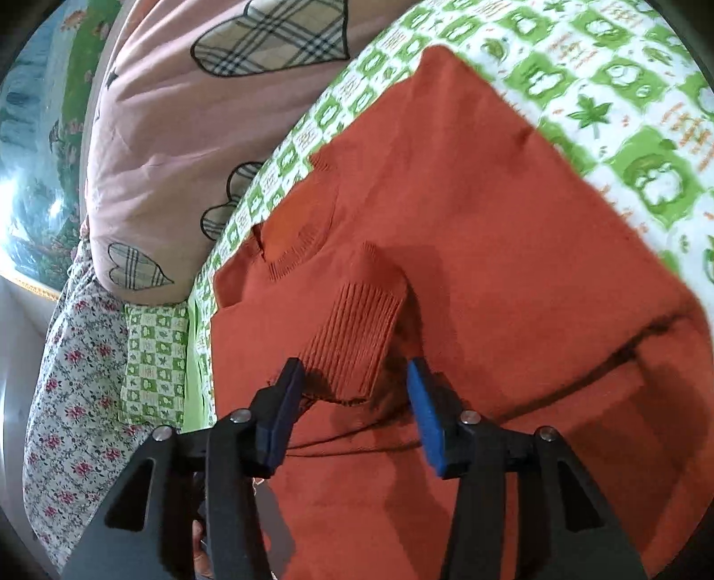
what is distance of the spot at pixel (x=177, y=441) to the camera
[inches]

approx. 2.5 inches

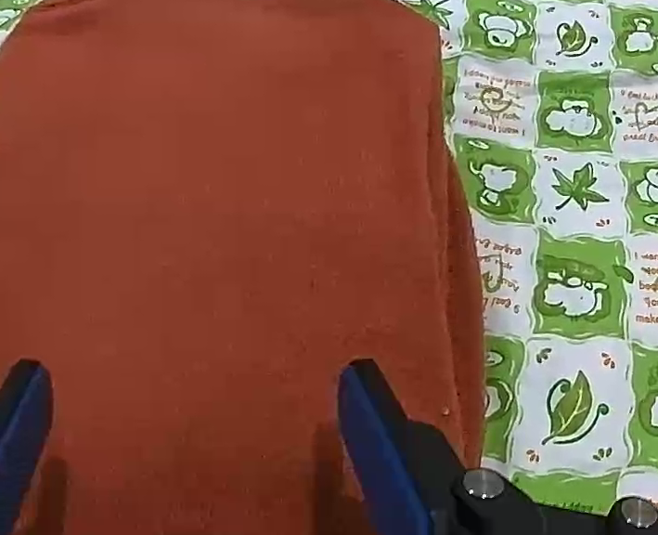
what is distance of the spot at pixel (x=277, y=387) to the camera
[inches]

approx. 5.8 inches

